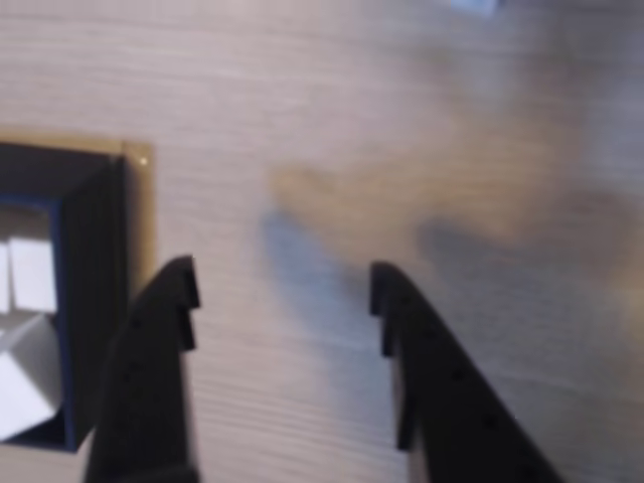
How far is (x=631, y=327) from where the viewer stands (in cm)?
16.5

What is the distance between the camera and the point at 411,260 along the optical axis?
0.173 metres

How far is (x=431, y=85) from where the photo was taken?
0.158 meters

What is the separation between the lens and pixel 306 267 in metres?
0.178

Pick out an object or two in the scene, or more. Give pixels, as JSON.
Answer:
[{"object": "box", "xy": [97, 303]}]

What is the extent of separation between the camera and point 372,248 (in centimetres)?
17.4

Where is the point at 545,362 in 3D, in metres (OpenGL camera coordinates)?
(0.110, -0.057, -0.171)

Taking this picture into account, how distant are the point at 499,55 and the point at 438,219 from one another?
76 mm

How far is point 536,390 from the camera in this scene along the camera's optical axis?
6.79 inches

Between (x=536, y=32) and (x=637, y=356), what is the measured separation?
0.159 m

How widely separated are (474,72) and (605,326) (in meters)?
0.135

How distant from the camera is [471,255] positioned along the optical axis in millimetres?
169

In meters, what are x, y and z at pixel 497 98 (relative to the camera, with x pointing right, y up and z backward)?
(0.079, 0.066, -0.156)

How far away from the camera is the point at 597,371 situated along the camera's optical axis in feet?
0.554

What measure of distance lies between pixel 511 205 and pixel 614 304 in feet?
0.225
